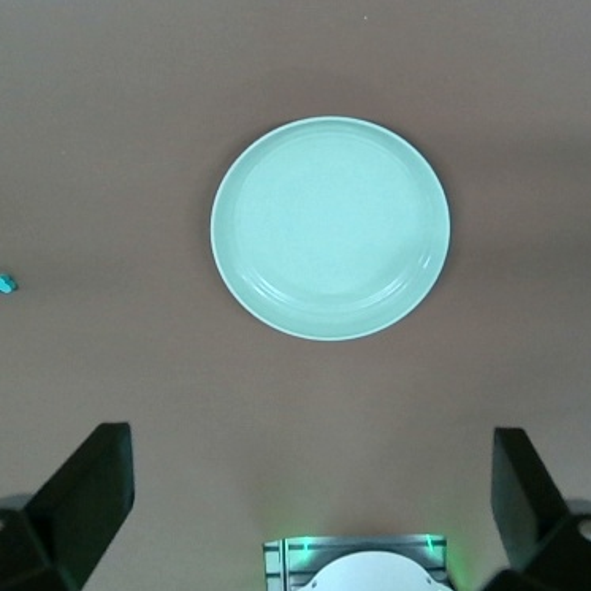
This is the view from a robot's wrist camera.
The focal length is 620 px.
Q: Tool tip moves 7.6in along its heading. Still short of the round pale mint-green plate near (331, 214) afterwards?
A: yes
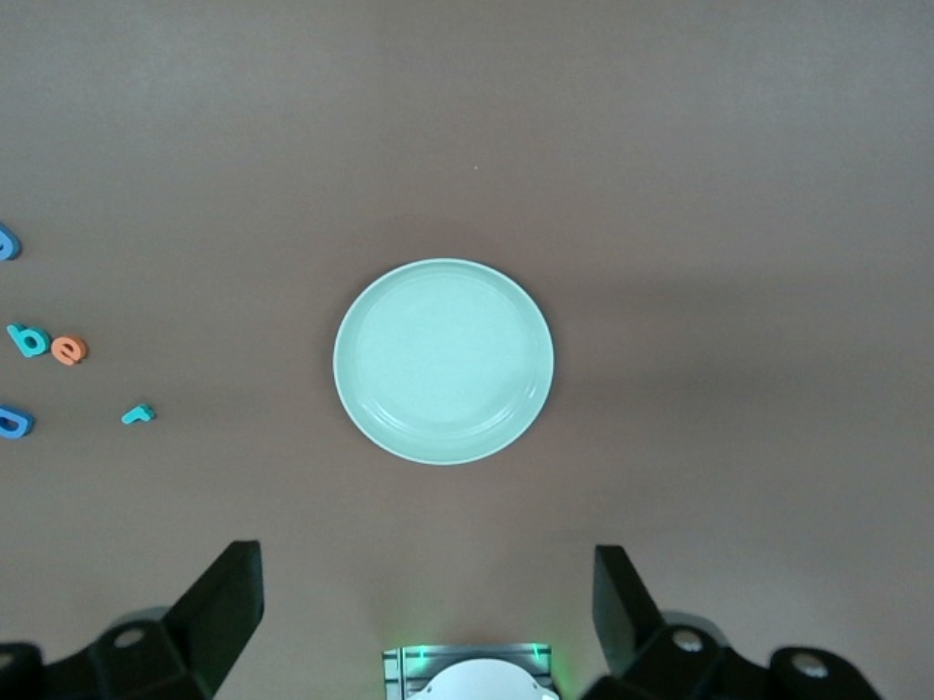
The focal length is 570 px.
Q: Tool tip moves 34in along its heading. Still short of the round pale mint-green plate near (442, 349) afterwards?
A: no
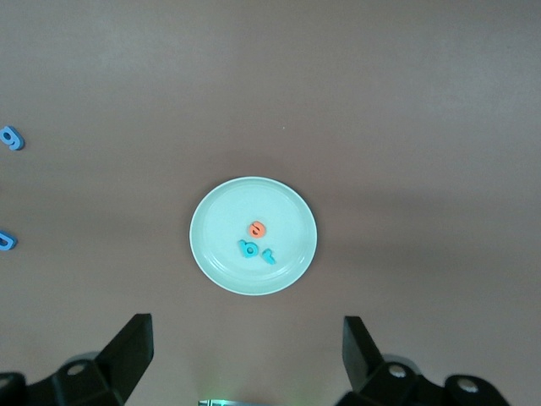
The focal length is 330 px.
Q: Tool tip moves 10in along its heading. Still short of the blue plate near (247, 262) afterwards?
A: yes
